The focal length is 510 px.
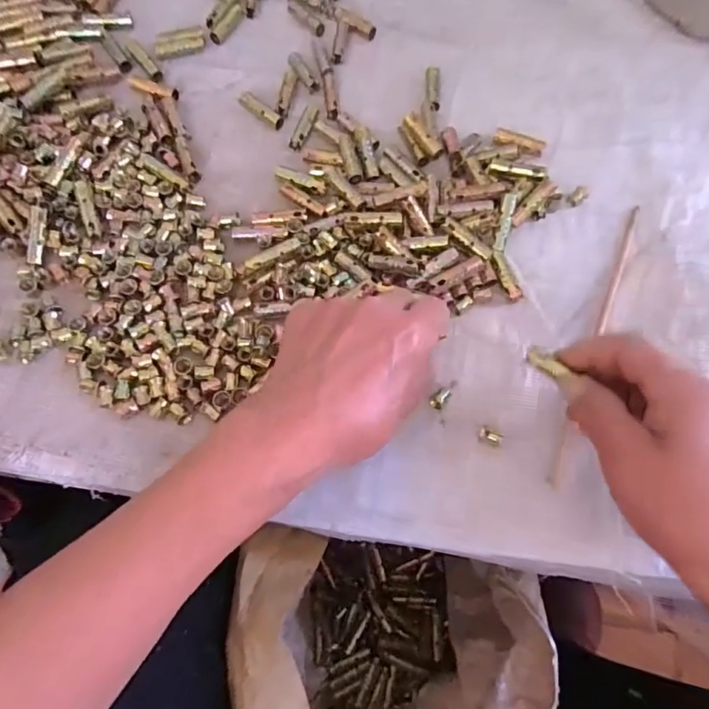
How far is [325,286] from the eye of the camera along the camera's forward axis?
1.173ft

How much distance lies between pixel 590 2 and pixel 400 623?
0.62m

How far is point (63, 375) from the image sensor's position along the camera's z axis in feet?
1.10

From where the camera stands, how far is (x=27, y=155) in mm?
390

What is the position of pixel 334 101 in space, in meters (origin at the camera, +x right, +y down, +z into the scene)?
(-0.016, -0.207, 0.418)

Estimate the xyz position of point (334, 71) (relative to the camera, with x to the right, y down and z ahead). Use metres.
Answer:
(-0.017, -0.244, 0.440)

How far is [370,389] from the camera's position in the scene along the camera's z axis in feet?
0.84

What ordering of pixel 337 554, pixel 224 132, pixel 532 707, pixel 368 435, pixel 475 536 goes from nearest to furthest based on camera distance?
1. pixel 368 435
2. pixel 475 536
3. pixel 532 707
4. pixel 224 132
5. pixel 337 554

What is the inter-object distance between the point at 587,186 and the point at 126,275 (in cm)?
34.9

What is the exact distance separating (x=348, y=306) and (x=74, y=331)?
20.2 centimetres

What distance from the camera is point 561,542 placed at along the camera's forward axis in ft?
0.98

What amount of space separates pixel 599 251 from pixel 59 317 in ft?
1.26

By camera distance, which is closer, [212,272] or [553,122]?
[212,272]

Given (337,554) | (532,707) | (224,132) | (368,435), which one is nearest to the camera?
(368,435)

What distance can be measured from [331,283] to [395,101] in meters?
0.19

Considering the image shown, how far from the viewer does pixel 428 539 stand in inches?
12.20

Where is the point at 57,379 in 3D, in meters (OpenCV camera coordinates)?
(-0.195, 0.016, 0.336)

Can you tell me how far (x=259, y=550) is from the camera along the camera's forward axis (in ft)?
1.16

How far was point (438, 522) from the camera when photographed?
31.3cm

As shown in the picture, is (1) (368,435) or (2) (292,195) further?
(2) (292,195)

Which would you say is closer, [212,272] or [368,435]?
[368,435]

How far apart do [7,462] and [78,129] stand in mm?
254

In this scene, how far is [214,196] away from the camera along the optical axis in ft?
1.28
